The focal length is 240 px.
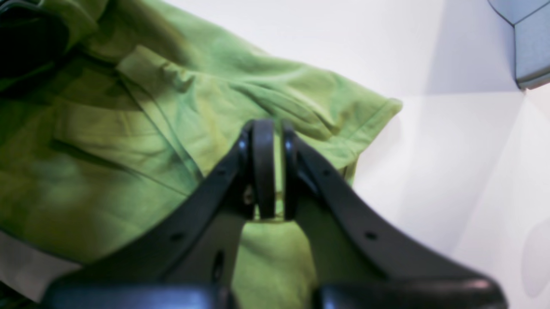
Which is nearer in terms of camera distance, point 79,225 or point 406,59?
point 79,225

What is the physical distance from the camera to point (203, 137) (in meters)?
0.18

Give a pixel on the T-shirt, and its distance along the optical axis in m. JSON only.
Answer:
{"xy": [142, 128], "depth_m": 0.180}

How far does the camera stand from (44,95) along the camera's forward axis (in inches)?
6.58

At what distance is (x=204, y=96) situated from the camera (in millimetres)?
193

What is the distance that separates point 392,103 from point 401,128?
0.04 meters

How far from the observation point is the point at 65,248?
15.5cm

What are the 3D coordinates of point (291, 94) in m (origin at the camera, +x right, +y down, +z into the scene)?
(0.014, -0.050, 0.196)

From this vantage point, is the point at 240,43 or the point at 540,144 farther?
the point at 540,144

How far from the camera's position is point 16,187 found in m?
0.15

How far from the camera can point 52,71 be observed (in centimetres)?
17.0

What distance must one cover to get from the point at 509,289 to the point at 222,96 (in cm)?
35.9

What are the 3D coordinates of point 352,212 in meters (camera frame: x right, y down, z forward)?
(0.021, 0.016, 0.065)

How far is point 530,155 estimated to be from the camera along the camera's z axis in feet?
0.95

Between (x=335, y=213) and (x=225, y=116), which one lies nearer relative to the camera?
(x=335, y=213)

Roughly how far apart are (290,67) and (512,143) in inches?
11.72

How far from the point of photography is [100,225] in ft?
0.53

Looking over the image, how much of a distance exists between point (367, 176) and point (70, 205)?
23.8cm
